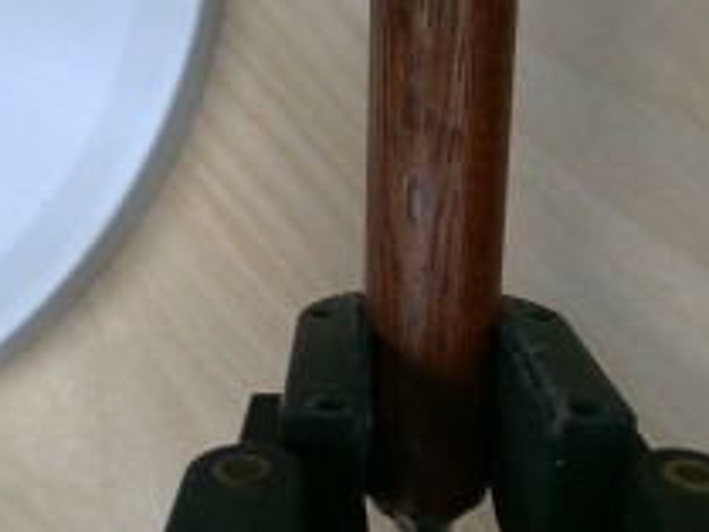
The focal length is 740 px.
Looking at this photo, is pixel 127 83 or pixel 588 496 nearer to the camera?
pixel 588 496

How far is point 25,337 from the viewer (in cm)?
13.9

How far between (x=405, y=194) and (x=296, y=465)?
3.4cm

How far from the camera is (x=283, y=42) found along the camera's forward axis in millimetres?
146

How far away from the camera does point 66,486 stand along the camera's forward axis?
14.3cm

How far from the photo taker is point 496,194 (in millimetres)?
87

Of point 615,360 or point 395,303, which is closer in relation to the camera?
point 395,303

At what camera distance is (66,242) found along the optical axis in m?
0.134

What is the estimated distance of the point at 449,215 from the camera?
85 mm

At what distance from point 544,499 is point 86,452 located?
0.102 metres

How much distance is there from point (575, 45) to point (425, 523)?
9.9cm

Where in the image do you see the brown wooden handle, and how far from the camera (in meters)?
(442,198), 0.085 meters

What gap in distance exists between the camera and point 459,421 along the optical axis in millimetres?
87

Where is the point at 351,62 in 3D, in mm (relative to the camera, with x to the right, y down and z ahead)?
(-1, -40, 146)

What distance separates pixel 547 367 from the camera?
3.08 inches

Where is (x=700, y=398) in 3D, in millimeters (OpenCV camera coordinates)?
(67, 26, 141)
